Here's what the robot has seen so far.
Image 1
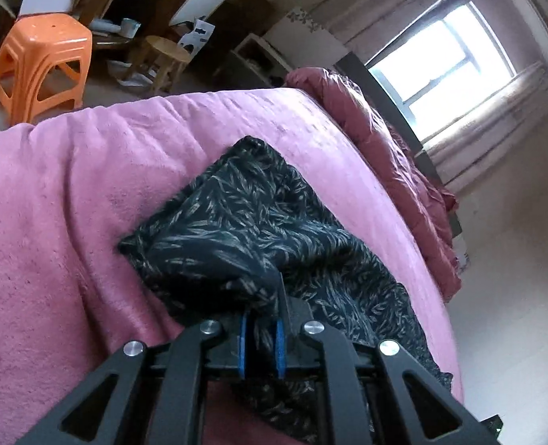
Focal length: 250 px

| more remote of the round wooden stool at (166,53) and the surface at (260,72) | surface at (260,72) |
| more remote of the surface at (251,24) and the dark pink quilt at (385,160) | surface at (251,24) |
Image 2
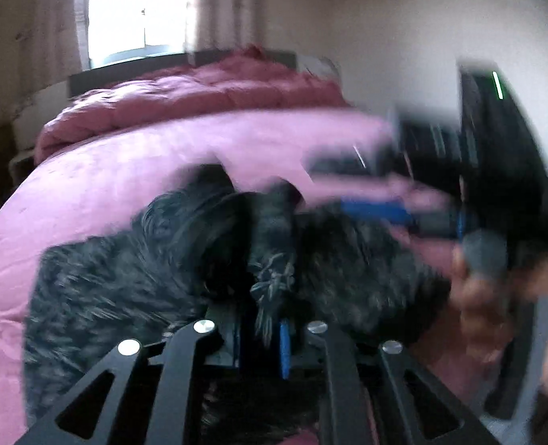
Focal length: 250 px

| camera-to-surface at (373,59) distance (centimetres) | 181 |
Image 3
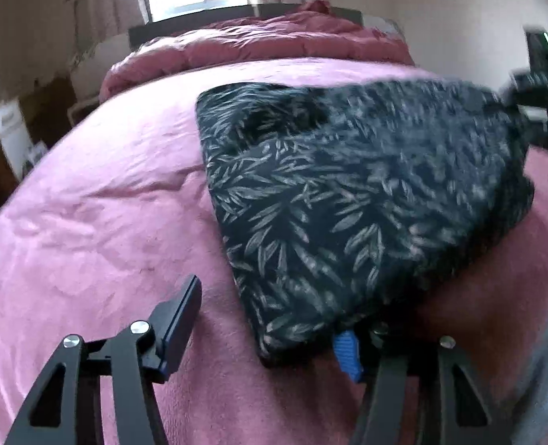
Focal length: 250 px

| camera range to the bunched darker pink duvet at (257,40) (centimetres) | 88 |
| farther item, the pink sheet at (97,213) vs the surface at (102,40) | surface at (102,40) |
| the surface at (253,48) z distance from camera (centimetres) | 88 |
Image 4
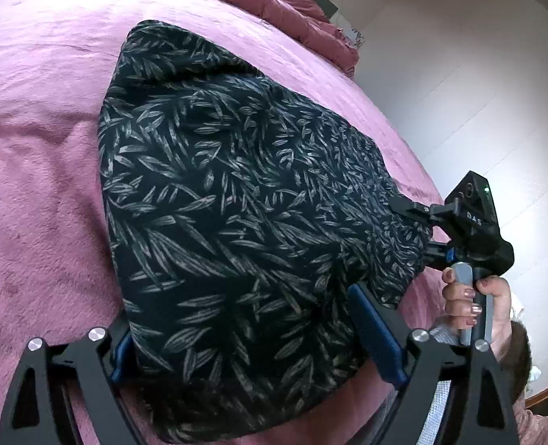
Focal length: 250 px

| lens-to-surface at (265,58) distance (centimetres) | 37 |
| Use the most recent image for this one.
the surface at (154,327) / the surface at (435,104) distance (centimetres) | 232 |
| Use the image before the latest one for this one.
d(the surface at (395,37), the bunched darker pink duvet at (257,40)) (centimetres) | 88 |
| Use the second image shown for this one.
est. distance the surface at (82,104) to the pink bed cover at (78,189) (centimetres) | 74 |
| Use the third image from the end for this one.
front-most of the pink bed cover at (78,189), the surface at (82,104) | pink bed cover at (78,189) |
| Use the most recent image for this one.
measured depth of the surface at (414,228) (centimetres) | 21 |
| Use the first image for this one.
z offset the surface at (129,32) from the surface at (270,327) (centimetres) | 56 |
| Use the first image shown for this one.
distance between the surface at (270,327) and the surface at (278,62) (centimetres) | 165 |
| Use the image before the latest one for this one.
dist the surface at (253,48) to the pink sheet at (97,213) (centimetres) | 102 |
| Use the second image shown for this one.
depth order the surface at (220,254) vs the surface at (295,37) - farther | surface at (295,37) |
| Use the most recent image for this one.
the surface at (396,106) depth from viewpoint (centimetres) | 186 |
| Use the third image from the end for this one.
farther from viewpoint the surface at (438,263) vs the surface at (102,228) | surface at (102,228) |
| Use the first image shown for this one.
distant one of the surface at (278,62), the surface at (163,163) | surface at (278,62) |
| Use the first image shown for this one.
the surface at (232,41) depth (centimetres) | 140 |
